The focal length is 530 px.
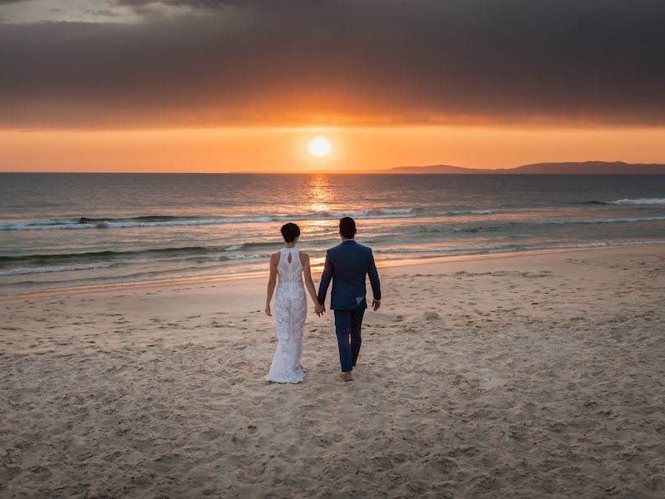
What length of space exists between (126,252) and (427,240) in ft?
47.5

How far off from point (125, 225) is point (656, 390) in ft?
107

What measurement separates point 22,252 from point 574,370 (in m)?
22.5

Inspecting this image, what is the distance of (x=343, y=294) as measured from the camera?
6171 mm

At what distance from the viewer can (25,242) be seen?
2539 cm

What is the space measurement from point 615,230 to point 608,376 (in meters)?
27.9

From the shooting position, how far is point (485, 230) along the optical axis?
31587 millimetres

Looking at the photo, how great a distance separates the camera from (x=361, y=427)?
5310 mm

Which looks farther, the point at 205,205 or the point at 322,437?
the point at 205,205

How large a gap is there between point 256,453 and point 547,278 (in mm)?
11590

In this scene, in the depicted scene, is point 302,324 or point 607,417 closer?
point 607,417

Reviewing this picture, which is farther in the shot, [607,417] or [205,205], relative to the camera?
[205,205]

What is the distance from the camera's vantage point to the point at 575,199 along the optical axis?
68.9 m

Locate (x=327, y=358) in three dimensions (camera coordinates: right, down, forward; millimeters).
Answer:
(-77, 1545, 7449)

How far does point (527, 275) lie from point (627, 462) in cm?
1085

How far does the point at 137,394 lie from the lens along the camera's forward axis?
20.4ft

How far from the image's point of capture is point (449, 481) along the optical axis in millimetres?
4363

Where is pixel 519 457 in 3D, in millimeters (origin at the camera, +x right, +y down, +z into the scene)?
(1659, 1838, 4699)

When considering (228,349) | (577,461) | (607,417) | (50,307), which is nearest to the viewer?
(577,461)

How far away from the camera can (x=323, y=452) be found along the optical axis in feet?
15.9

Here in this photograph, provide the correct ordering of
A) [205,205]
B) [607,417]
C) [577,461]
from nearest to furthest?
1. [577,461]
2. [607,417]
3. [205,205]

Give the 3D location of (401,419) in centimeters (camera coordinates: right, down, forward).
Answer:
(72, 177, 549)

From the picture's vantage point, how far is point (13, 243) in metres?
25.1
